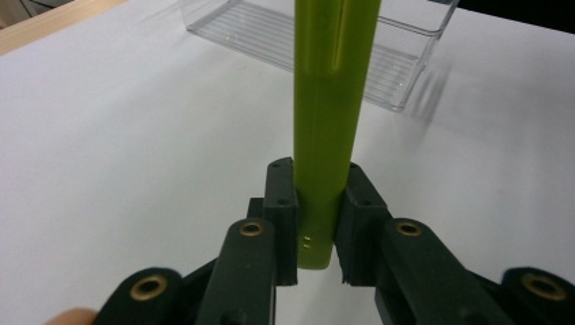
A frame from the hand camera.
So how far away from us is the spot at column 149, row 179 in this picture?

212 mm

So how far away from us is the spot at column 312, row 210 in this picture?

88 mm

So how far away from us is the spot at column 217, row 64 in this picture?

299 mm

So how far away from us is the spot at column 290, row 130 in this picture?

249 mm

